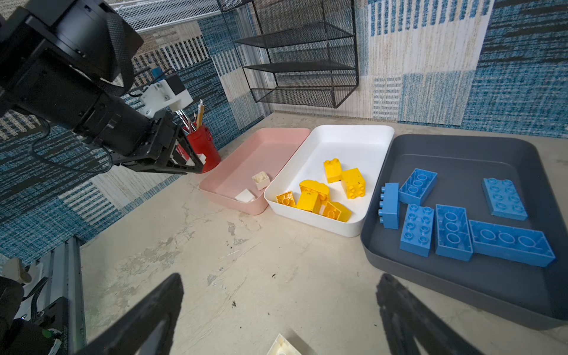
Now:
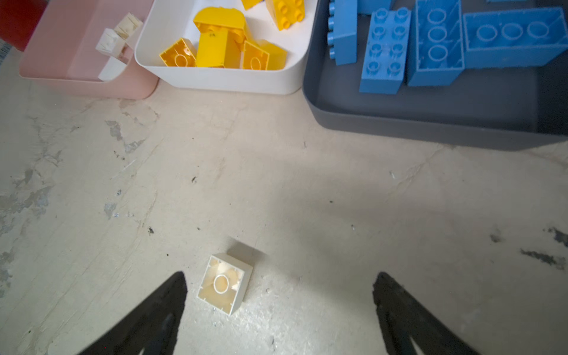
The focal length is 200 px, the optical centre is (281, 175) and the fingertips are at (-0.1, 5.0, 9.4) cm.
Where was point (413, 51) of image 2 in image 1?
[436, 233]
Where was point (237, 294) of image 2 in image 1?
out of view
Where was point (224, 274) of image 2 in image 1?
[284, 353]
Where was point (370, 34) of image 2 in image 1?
[407, 216]
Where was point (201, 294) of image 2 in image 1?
out of view
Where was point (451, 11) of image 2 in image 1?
[461, 216]
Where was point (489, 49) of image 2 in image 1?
[490, 245]
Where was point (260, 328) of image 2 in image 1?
out of view
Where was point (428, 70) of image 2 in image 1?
[446, 247]
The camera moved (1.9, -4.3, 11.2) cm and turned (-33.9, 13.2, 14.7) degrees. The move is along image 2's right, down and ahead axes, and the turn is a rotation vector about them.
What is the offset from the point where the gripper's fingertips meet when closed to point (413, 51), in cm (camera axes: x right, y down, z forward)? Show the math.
Same point in image 1: (436, 233)
Lens distortion: small
Corrected for the turn = (436, 233) rotated by (33.9, -13.2, -14.7) degrees = (372, 79)
Parallax in x = 372 − 413 = -41 px
Pixels from centre = 372 − 281 = 91 px
Depth = (focal length × move right − pixels from centre × move ahead) ÷ parallax = (200 × 1.9 − 91 × 11.2) ÷ (-41) = (380 − 1019.2) ÷ (-41) = -639.2 ÷ (-41) = 15.6 cm
Right of the camera ≈ 10.4 cm
Down from the camera ≈ -9.1 cm
From the fingertips = (right, down, depth) − fingertips = (10.4, -9.1, 15.6) − (-0.1, 5.0, 9.4) = (10.5, -14.1, 6.2) cm
If I closed now, would that point be between the fingertips? no
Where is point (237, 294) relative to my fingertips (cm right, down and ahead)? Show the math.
Same point in image 1: out of view, so can't triangulate
Estimated depth ≈ 15.0 cm
Right of the camera ≈ -3.3 cm
Down from the camera ≈ 8.4 cm
From the fingertips = (right, down, depth) − fingertips = (-3.3, 8.4, 15.0) − (-0.1, 5.0, 9.4) = (-3.2, 3.4, 5.6) cm
If I closed now, would that point be between the fingertips? no
